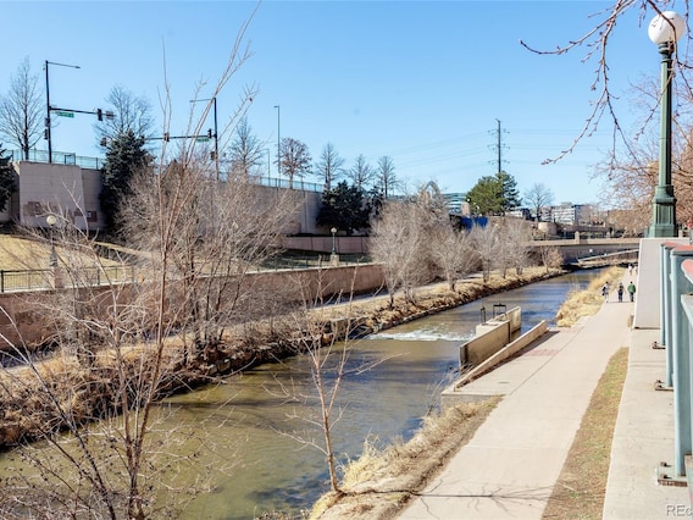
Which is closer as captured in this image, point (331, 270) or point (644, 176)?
point (644, 176)

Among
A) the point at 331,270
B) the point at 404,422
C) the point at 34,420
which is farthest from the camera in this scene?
the point at 331,270

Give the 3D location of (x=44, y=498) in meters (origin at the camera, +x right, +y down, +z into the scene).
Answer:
(-2.55, 2.01, 5.39)

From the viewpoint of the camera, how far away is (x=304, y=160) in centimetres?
7481

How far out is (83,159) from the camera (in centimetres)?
4723

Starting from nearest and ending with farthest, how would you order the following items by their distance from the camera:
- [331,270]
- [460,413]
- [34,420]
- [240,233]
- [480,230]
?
1. [34,420]
2. [460,413]
3. [240,233]
4. [331,270]
5. [480,230]

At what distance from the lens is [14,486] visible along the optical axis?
652cm

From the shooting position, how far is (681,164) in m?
15.0

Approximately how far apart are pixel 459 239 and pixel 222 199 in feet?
101

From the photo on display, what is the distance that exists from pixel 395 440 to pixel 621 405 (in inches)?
172

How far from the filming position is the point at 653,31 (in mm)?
10434

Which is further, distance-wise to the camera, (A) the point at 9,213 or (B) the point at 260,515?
(A) the point at 9,213

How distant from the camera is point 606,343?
1795 centimetres

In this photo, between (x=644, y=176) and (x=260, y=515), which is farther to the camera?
(x=644, y=176)

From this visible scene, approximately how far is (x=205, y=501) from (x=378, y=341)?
55.4 ft

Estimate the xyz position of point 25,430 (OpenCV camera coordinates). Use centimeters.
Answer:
(-718, 380, 1427)

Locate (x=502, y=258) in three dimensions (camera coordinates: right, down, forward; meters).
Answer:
(13.69, -0.16, 55.75)

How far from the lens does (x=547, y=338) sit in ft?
70.0

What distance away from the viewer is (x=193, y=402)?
1774 cm

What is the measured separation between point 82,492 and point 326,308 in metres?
22.6

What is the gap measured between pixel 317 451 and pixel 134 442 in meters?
8.48

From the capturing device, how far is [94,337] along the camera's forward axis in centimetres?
1353

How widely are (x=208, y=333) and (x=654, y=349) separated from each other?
48.4ft
